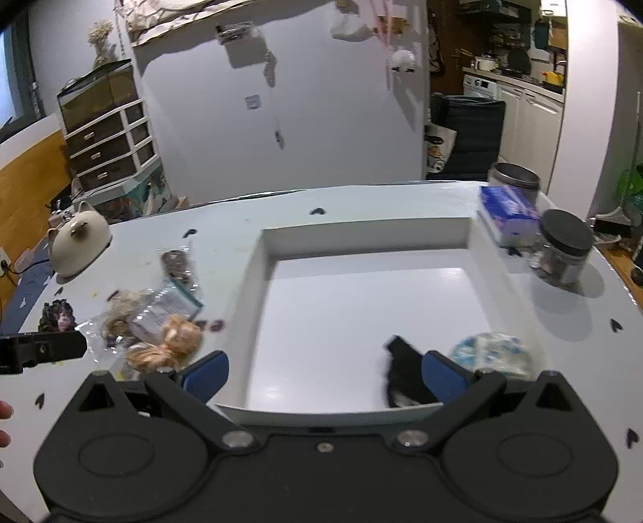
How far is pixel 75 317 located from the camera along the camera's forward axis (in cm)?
40.7

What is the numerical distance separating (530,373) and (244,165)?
49.15 inches

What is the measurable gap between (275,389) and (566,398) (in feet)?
0.925

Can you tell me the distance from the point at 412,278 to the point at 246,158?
1.036m

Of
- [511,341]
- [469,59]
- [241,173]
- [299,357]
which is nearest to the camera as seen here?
[511,341]

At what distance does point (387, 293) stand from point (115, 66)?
1.263 m

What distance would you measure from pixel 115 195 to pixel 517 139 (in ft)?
8.601

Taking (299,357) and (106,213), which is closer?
(299,357)

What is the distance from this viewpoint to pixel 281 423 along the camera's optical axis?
251mm

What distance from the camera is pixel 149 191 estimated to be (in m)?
1.054

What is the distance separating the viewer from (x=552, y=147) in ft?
4.644

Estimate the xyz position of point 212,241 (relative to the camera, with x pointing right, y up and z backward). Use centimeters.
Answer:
(-21.4, 7.2, -52.5)

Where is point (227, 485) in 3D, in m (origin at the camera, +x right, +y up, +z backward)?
(-0.018, -0.036, -0.041)

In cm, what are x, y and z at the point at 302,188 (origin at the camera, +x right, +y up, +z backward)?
(-11.1, 39.9, -126.4)

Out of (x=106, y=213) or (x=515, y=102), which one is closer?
(x=106, y=213)

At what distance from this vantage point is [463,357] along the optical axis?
25.8cm

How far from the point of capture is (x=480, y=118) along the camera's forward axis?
1.063m

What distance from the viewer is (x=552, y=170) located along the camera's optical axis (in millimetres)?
1487

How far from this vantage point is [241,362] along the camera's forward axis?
31.4cm

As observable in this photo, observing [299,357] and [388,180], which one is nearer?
[299,357]

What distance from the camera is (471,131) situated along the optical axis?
3.639 ft

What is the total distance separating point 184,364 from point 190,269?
0.166 metres

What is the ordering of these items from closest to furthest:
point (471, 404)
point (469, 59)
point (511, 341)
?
point (471, 404), point (511, 341), point (469, 59)
